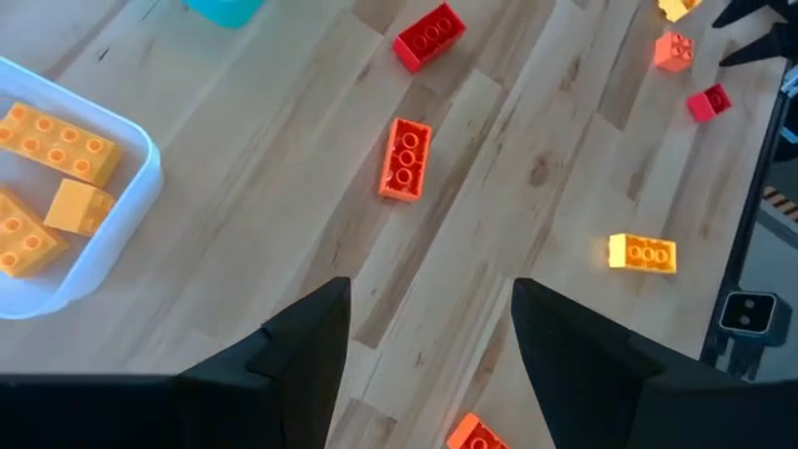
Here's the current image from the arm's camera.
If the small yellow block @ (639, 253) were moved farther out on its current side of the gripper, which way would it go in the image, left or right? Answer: Right.
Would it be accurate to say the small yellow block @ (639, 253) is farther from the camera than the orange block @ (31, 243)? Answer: Yes.
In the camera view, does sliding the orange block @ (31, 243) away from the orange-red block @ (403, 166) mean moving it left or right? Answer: Left.
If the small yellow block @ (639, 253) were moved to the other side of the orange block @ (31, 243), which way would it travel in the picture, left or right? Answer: Left.
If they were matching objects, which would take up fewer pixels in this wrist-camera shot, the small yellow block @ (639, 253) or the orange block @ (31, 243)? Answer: The small yellow block.
